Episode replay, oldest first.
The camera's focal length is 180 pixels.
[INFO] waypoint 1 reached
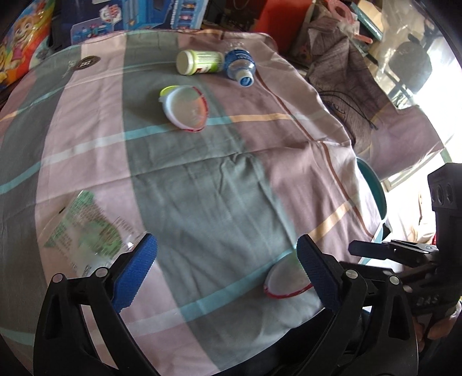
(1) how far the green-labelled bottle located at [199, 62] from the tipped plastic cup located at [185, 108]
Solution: ~139 mm
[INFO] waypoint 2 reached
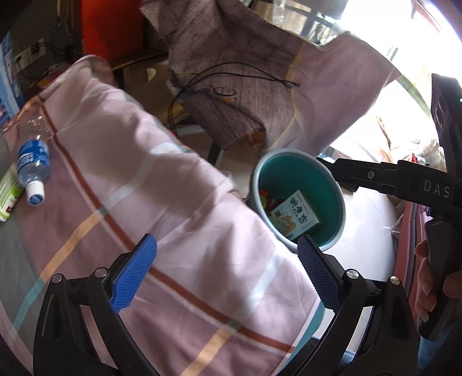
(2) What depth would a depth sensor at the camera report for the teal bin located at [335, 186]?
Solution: ~364 mm
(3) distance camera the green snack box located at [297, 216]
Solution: ~376 mm
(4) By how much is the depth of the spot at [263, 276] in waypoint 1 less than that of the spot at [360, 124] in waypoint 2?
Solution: 1267 mm
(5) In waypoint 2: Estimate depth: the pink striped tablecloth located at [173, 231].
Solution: ~169 mm
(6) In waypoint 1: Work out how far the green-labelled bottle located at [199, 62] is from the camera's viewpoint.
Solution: ~269 mm
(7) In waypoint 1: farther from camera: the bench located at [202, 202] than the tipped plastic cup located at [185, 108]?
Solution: No
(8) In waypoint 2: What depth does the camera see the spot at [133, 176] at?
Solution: ~203 mm
